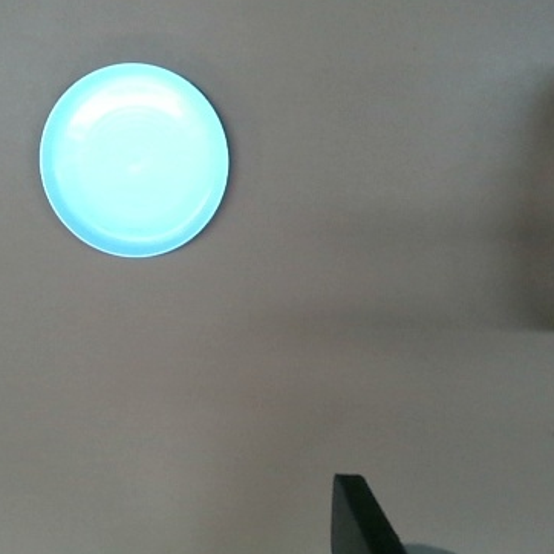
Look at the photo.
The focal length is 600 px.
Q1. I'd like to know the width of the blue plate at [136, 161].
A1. ~186 mm

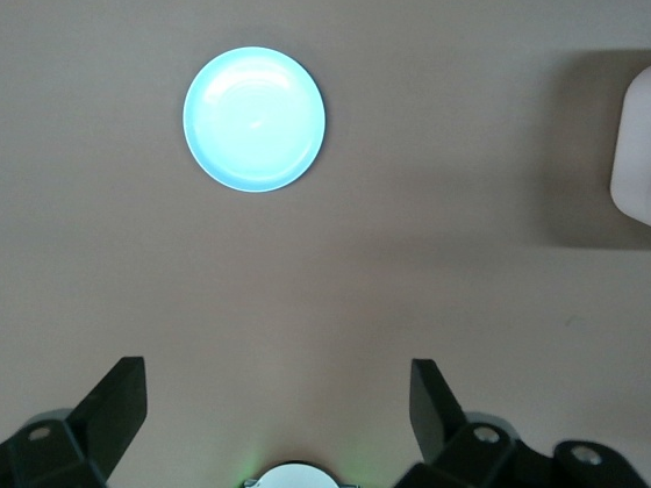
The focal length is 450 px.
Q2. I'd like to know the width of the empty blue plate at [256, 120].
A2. ~187 mm

